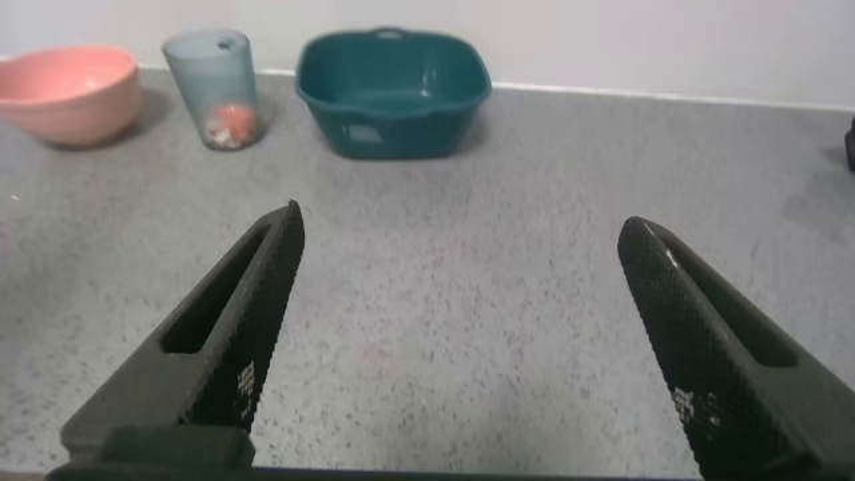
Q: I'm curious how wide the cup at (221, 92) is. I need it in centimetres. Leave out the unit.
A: 7.3
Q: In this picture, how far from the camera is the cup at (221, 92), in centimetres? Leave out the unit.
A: 44.8
